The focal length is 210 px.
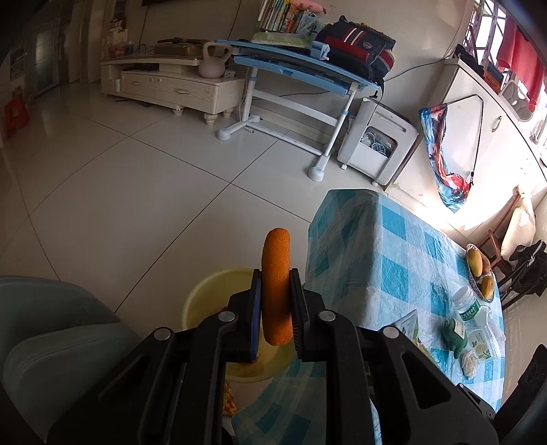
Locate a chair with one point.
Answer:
(499, 263)

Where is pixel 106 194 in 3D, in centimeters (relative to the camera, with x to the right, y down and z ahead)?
(-72.1, -12.1, 70.8)

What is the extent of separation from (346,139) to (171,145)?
979 millimetres

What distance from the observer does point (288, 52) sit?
0.639 meters

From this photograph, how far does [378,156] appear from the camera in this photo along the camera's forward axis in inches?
41.90

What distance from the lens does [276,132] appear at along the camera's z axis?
1.291 meters

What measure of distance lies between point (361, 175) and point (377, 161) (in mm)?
185

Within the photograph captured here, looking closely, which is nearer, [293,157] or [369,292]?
[369,292]

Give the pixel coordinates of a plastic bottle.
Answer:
[470,317]

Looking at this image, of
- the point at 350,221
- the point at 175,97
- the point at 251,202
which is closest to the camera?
the point at 350,221

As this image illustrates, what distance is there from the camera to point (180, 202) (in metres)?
0.778

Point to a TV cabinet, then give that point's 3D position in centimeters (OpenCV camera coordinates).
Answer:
[171,89], at (-67.2, -88.4, 108.9)

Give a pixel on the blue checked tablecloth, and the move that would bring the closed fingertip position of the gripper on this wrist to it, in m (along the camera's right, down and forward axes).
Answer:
[376,260], offset (0.137, 0.016, 0.120)

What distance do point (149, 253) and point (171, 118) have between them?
1032mm

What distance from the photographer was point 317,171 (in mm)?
1068

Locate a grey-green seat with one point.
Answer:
[51, 329]

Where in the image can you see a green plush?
(453, 339)

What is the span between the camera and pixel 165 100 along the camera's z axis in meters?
1.166

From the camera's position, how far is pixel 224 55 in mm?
954

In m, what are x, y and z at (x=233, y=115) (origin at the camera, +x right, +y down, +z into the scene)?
(-0.277, -0.761, 1.362)

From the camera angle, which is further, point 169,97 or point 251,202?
point 169,97

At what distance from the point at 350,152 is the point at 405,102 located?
1.726 ft

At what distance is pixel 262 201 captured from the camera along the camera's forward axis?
35.11 inches
